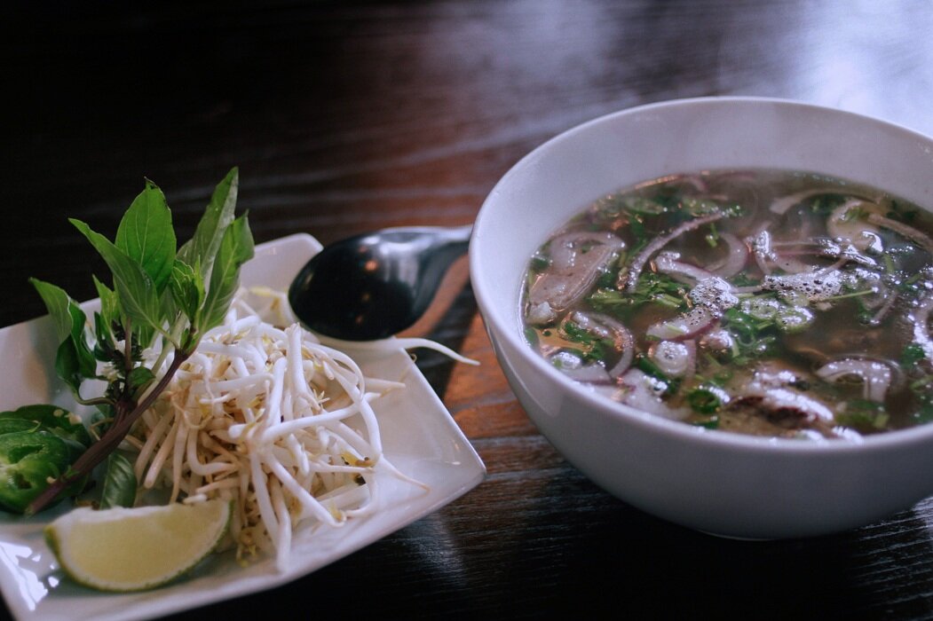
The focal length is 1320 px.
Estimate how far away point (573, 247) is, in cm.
48.8
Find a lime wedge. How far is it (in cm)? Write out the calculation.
Pixel: (136, 543)
Edge pixels: (56, 554), (225, 530)
Size in pixels = sqrt((225 - 56)**2 + (554 - 530)**2) = 171 px
Physical size ~ 5.4 cm
Distance from the camera = focal length * physical size / size in pixels = 1320 * 5.4 / 171 = 41.7 cm
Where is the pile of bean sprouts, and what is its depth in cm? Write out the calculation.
Pixel: (268, 433)
Edge pixels: (159, 399), (422, 486)
Size in pixels = sqrt((422 - 159)**2 + (486 - 399)**2) = 277 px
Physical size ~ 9.8 cm
Distance from the camera = focal length * physical size / size in pixels = 1320 * 9.8 / 277 = 46.7 cm
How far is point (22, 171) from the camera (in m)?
0.67
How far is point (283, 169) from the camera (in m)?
0.66
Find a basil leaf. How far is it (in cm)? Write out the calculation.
Pixel: (127, 280)
Edge pixels: (73, 218), (161, 328)
Size in pixels = sqrt((161 - 73)**2 + (328 - 218)**2) = 141 px
Physical size ~ 4.7 cm
Distance from the camera = focal length * physical size / size in pixels = 1320 * 4.7 / 141 = 44.0 cm
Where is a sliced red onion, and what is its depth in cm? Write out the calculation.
Pixel: (660, 244)
Edge pixels: (619, 284), (724, 214)
Size in pixels = sqrt((724 - 619)**2 + (284 - 214)**2) = 126 px
Physical size ~ 4.6 cm
Distance from the camera = focal length * physical size / size in pixels = 1320 * 4.6 / 126 = 48.2 cm
